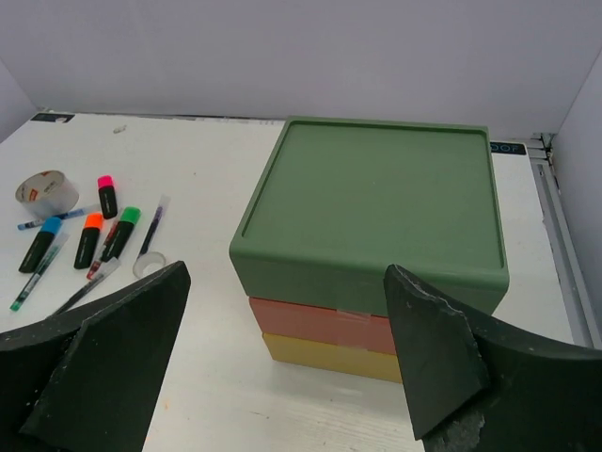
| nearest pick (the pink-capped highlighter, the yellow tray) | yellow tray |
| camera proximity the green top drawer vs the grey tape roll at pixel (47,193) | green top drawer |
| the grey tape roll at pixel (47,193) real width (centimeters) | 8 |
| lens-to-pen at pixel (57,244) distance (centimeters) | 61 |
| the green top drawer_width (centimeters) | 19 |
